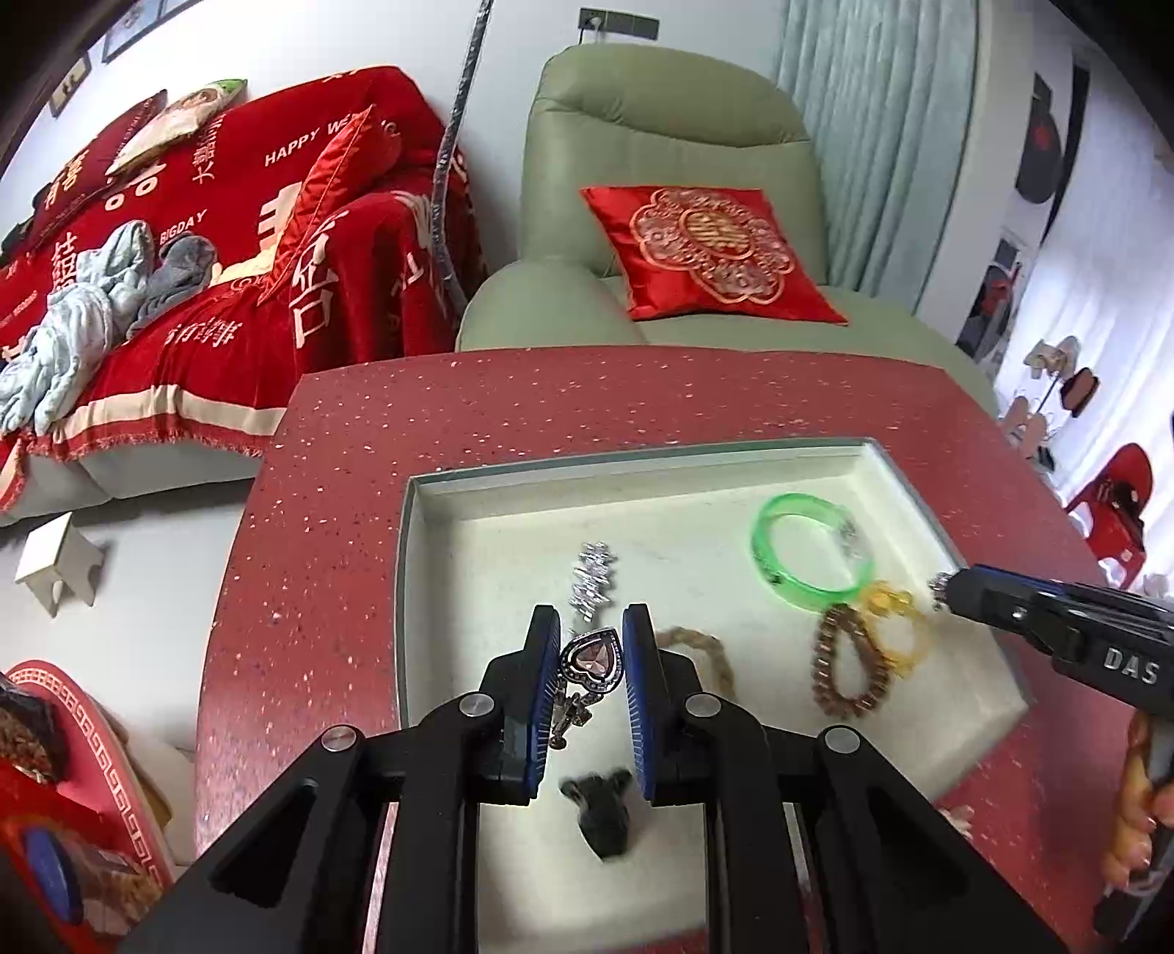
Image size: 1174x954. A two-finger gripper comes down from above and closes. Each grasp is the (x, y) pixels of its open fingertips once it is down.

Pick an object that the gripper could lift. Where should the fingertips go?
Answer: [[525, 826], [679, 779]]

